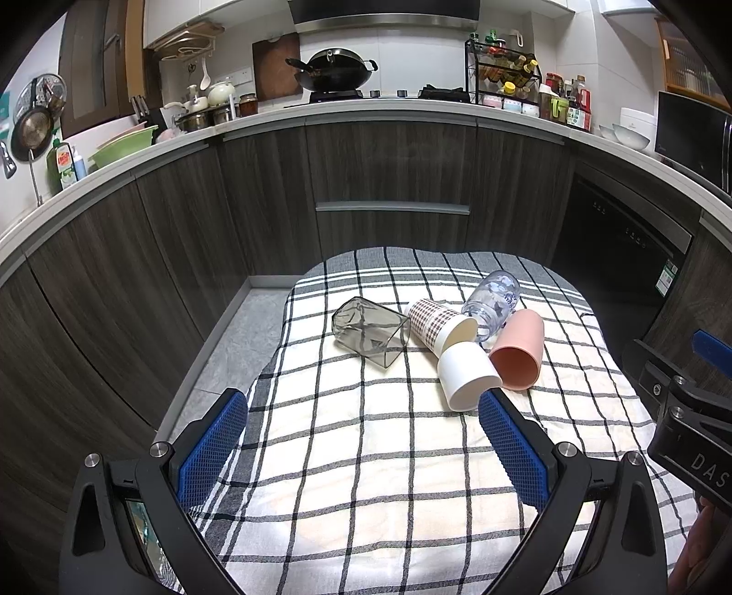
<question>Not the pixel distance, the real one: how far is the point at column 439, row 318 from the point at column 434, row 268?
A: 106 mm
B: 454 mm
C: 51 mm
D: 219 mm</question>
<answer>D</answer>
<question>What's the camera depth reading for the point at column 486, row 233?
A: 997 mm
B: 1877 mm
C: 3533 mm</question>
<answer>A</answer>
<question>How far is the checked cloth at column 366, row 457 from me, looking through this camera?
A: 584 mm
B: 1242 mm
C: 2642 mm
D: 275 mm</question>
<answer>D</answer>
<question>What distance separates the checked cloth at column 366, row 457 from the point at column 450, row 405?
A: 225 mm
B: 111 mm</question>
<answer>B</answer>
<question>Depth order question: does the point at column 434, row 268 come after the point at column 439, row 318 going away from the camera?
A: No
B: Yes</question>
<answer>B</answer>
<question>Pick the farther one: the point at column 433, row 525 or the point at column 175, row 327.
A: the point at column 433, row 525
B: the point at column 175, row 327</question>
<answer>B</answer>
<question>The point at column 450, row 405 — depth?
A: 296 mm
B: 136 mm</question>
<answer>A</answer>
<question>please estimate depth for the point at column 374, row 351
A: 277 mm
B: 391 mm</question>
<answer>B</answer>
